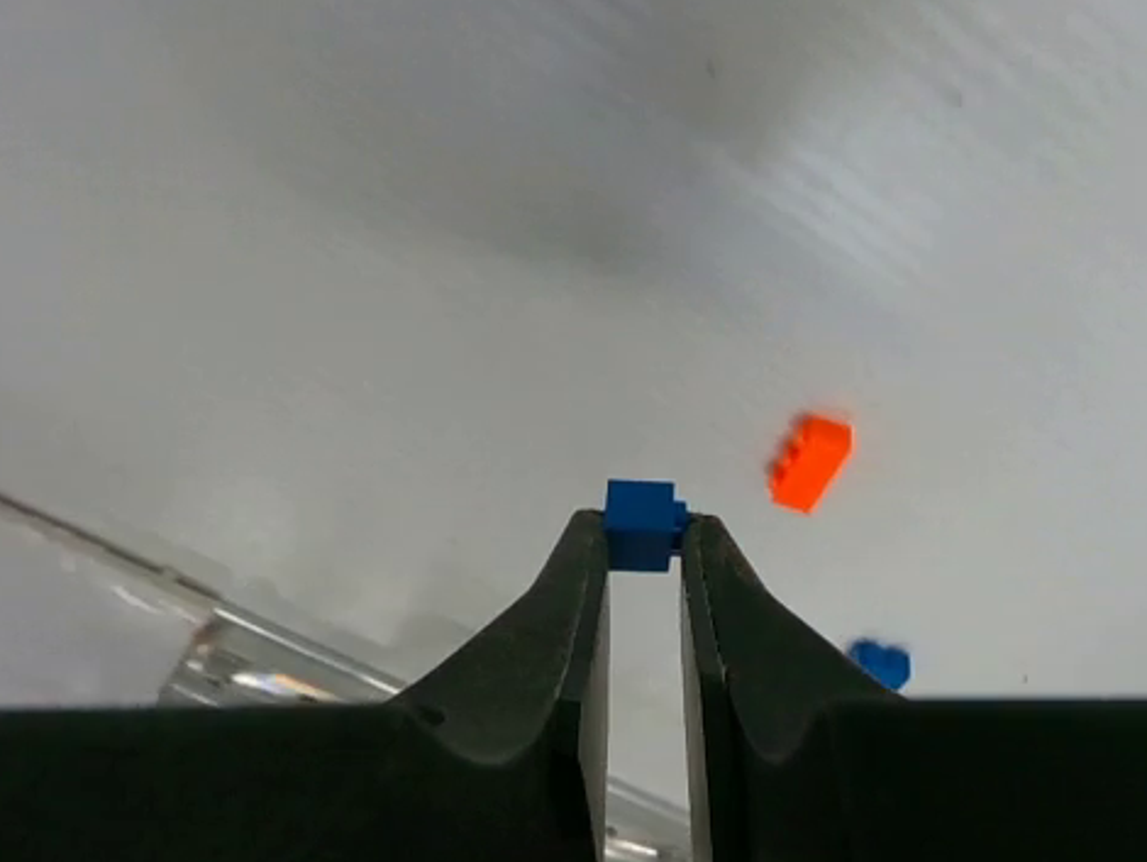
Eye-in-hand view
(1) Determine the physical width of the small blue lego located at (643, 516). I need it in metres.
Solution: 0.012m
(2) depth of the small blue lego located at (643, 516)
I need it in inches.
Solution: 5.4in
